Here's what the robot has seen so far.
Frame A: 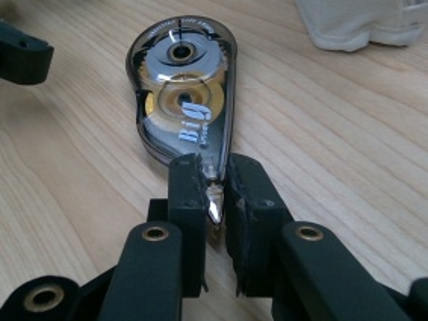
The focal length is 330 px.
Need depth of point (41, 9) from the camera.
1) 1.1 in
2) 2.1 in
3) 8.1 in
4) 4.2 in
3
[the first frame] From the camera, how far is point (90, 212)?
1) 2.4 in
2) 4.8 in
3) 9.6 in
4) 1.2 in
2
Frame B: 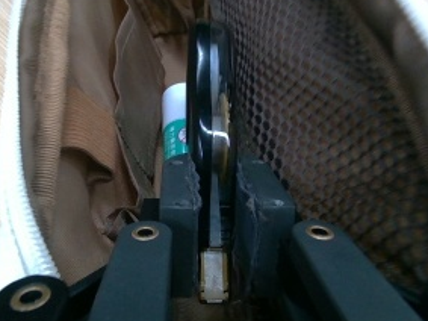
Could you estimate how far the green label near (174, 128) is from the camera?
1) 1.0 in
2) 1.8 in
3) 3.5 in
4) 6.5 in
4
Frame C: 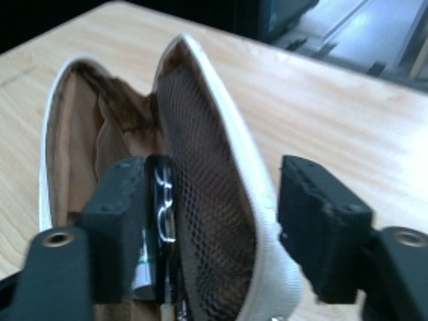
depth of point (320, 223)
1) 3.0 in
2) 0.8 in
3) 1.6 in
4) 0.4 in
1
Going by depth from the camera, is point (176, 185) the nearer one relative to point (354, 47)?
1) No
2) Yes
2
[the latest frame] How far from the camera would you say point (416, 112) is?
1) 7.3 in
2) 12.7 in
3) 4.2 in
2
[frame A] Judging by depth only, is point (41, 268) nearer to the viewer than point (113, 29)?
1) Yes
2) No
1
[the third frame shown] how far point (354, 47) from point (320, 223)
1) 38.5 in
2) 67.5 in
2
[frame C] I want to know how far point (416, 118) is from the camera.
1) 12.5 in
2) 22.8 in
1
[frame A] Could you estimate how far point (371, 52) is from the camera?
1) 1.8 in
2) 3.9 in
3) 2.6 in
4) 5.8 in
4
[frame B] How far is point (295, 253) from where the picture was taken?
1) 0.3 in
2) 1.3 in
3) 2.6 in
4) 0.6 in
3
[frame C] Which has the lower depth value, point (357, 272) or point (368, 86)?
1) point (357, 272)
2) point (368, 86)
1
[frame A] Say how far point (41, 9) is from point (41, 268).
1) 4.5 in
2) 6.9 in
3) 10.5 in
2
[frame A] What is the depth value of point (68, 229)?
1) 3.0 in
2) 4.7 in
2
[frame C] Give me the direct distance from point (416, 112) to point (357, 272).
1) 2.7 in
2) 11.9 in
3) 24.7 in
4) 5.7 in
2
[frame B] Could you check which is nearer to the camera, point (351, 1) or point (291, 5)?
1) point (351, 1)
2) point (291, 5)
1
